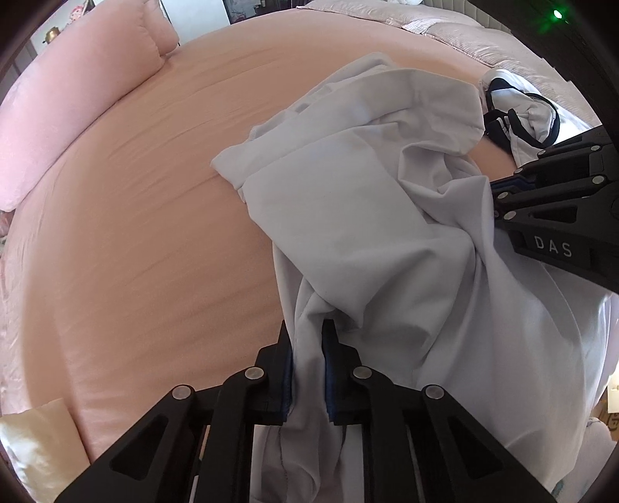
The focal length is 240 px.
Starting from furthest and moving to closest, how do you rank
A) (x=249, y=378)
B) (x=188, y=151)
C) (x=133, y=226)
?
(x=188, y=151)
(x=133, y=226)
(x=249, y=378)

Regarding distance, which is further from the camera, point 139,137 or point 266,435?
point 139,137

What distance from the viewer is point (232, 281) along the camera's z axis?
0.485ft

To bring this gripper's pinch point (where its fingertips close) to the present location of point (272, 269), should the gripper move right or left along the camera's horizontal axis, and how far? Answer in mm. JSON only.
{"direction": "left", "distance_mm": 21}

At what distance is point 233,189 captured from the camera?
17.8 cm

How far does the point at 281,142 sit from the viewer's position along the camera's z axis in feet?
0.590

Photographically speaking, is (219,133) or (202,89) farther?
(202,89)

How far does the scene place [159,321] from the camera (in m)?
0.143

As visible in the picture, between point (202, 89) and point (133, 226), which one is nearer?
point (133, 226)

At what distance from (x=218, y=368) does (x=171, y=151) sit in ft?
0.790

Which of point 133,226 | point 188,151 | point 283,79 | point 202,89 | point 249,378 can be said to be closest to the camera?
point 249,378

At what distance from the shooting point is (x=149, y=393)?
12.3cm

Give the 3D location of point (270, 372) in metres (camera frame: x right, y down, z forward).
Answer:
(-0.014, 0.042, 0.084)

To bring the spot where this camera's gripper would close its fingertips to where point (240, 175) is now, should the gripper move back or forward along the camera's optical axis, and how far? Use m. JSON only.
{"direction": "forward", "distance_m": 0.048}

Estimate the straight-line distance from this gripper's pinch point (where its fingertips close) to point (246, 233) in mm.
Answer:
76

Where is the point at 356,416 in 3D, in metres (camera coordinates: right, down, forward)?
(0.017, 0.052, 0.068)

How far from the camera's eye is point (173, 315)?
143 mm

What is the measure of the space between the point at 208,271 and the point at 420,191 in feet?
0.512

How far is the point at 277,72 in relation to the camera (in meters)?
0.268

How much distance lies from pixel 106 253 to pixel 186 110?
0.233 meters

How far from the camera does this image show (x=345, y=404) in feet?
0.229

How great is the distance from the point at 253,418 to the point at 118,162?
0.379 metres

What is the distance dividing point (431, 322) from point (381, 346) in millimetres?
33

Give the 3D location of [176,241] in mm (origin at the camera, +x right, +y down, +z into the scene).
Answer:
(-103, -18, 167)

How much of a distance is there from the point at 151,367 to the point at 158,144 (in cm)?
26.5

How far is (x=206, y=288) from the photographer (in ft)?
0.487

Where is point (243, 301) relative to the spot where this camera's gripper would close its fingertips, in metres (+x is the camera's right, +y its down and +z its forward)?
(-0.039, -0.012, 0.012)
